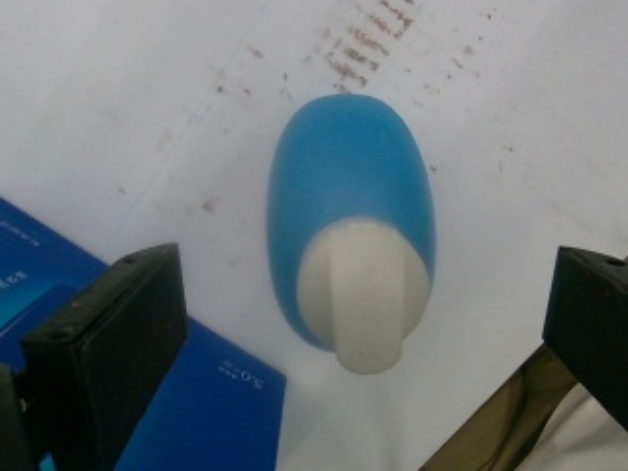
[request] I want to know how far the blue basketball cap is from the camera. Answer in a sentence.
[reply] This image doesn't seem to have a blue basketball cap in it.
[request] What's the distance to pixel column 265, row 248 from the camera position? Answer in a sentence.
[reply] It's 0.299 m away.
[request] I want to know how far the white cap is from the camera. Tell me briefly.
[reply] Depth: 0.096 m.
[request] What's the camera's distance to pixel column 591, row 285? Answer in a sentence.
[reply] The depth is 0.082 m.
